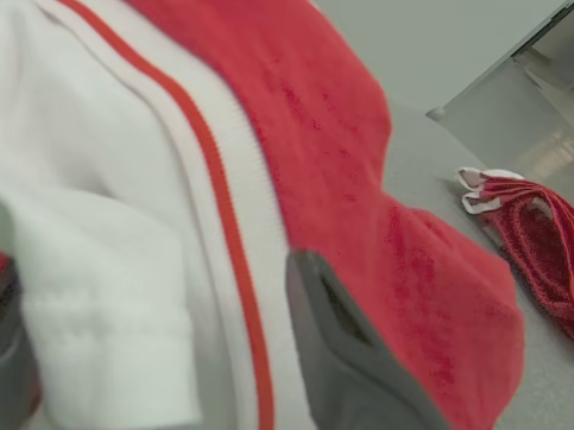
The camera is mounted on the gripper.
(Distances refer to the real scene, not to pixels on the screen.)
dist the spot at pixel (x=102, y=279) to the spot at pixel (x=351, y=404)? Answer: around 3.7 centimeters
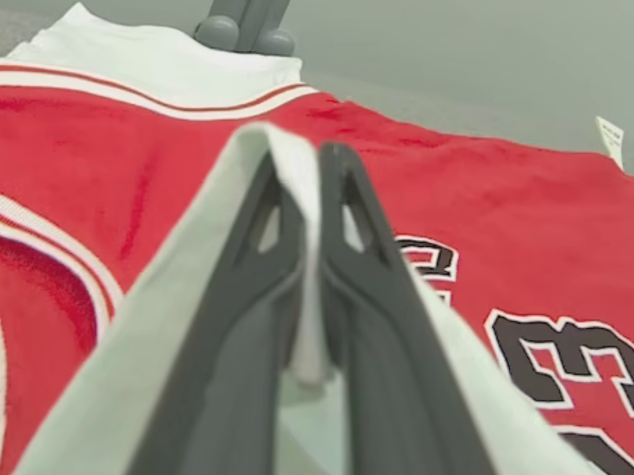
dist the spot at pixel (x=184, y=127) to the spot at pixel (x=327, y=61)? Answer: around 46.1 centimeters
